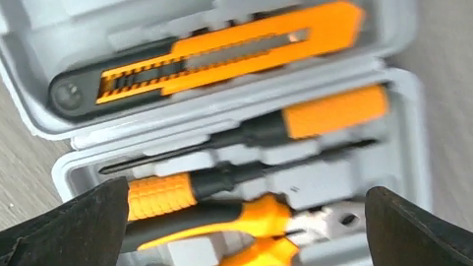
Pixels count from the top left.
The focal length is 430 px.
Does the orange utility knife at pixel 159,68 measure less than 5 centimeters from side to side? Format: JSON Answer: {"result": true}
I'd like the distance from the camera to the orange utility knife at pixel 159,68. Report lengths in centimeters. Format: JSON Answer: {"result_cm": 21.4}
What's the as-the-crow-flies distance from the orange utility knife at pixel 159,68 to the screwdriver at pixel 316,117? Report lengths in centimeters. Format: JSON Answer: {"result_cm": 8.5}
Report the longest visible dimension of the orange utility knife at pixel 159,68. Report lengths in centimeters. Format: JSON Answer: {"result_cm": 16.3}
